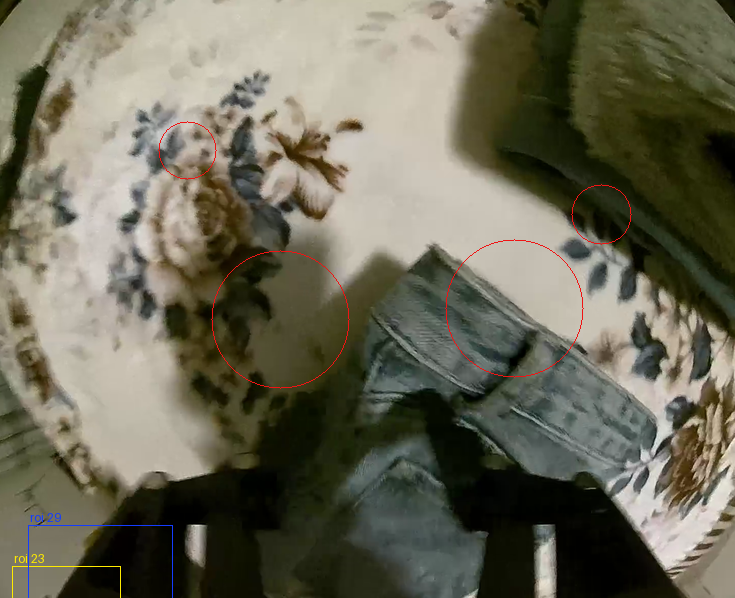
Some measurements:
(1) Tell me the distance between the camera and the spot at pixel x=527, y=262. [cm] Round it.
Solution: 17 cm
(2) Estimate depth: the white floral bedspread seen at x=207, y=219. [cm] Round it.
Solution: 19 cm
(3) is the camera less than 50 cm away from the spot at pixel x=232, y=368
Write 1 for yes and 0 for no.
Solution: 1
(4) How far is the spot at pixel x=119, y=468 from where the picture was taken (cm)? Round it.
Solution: 21 cm
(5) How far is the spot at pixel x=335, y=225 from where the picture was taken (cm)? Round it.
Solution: 19 cm
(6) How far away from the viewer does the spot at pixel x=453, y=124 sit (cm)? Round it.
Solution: 18 cm
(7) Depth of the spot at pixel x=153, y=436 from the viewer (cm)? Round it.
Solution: 20 cm
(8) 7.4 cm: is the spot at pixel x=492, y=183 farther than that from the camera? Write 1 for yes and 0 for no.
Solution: 1
